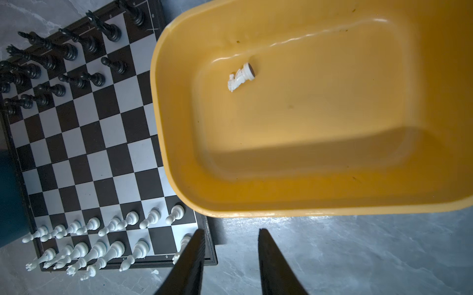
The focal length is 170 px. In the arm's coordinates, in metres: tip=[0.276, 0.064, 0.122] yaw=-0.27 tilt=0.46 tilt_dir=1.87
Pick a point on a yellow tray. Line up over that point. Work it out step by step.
Yellow tray: at (179, 179)
Where the gripper would land: (246, 195)
Offset right in the picture ~ -0.062 m
Offset up in the picture ~ 0.014 m
Picture right, in the arm's axes = (cos(yaw), sin(yaw)) = (cos(-0.27), sin(-0.27)) = (0.964, -0.267)
Picture up, in the arm's axes = (-sin(yaw), cos(yaw)) = (0.267, 0.964)
Move = offset right * picture right + offset up * picture up = -0.062 * (0.964, -0.267) + 0.014 * (0.267, 0.964) = (-0.056, 0.030) m
New position = tip + move = (0.276, 0.064) + (-0.056, 0.030) = (0.220, 0.094) m
Length of the move = sqrt((-0.056)**2 + 0.030**2) = 0.064 m
Already lined up (within 0.02 m)? 0.064 >= 0.02, so no
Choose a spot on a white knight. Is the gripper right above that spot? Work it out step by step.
White knight: at (240, 79)
Where the gripper would land: (246, 195)
Offset right in the picture ~ -0.012 m
Offset up in the picture ~ 0.108 m
Picture right, in the arm's axes = (cos(yaw), sin(yaw)) = (cos(-0.27), sin(-0.27)) = (0.964, -0.267)
Picture up, in the arm's axes = (-sin(yaw), cos(yaw)) = (0.267, 0.964)
Move = offset right * picture right + offset up * picture up = -0.012 * (0.964, -0.267) + 0.108 * (0.267, 0.964) = (0.017, 0.107) m
New position = tip + move = (0.276, 0.064) + (0.017, 0.107) = (0.293, 0.171) m
Length of the move = sqrt(0.017**2 + 0.107**2) = 0.108 m
Lined up (within 0.02 m)? 0.108 >= 0.02, so no
